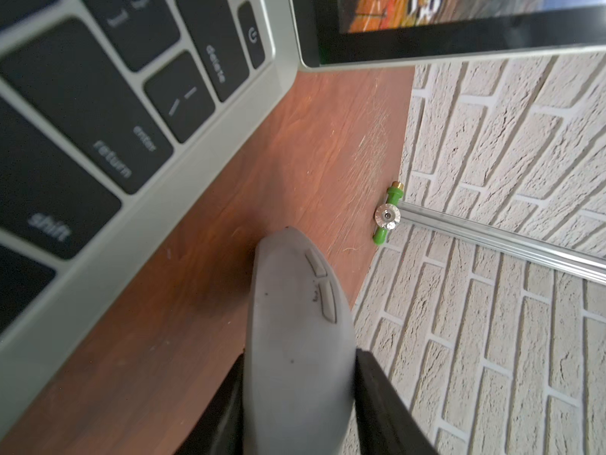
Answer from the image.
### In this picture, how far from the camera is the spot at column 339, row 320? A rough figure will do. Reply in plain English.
Approximately 9 cm.

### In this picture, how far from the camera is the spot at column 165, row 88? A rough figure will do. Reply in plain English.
Approximately 6 cm.

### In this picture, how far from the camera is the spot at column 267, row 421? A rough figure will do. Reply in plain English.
Approximately 7 cm.

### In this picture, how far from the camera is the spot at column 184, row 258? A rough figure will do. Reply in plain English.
Approximately 10 cm.

